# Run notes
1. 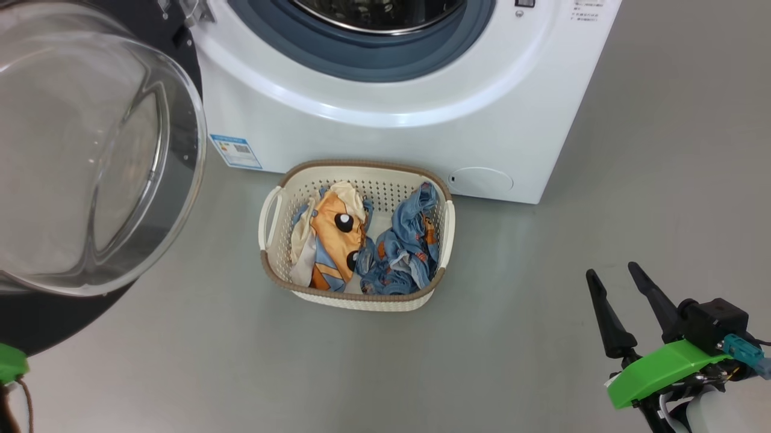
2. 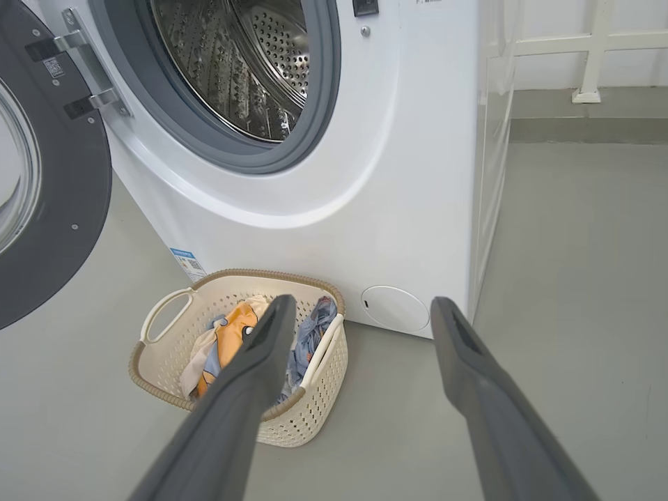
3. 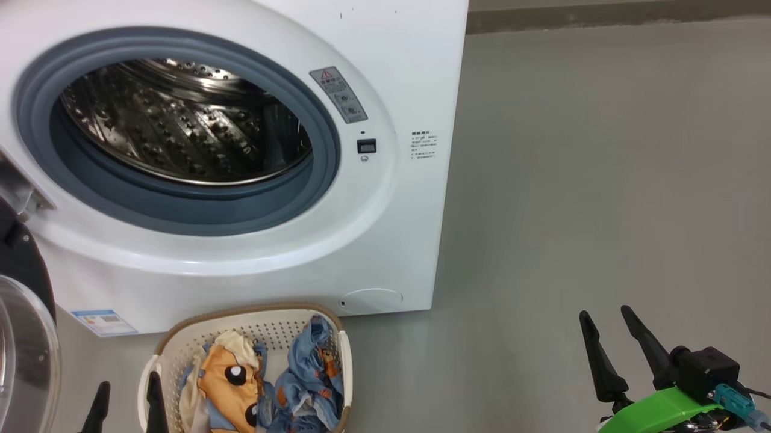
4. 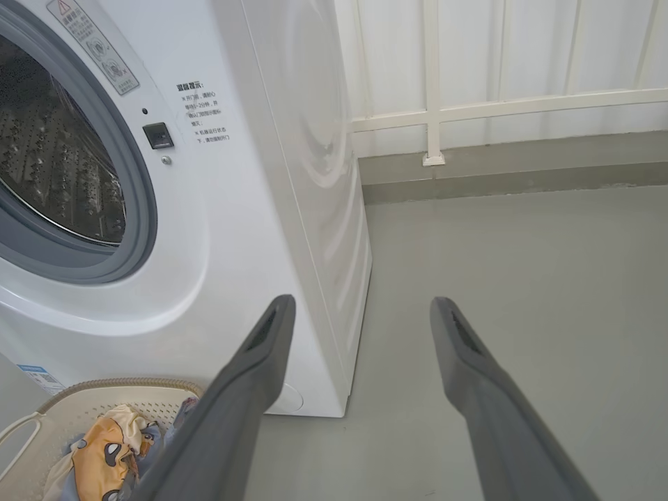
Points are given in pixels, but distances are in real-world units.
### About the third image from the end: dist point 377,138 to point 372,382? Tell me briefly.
Best guess: 35.7 cm.

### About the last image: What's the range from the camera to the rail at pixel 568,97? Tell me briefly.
96.0 cm.

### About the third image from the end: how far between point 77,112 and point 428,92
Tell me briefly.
The distance is about 44.3 cm.

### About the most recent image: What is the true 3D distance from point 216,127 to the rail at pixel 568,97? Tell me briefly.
approx 108.3 cm

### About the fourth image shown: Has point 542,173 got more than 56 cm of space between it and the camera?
Yes.

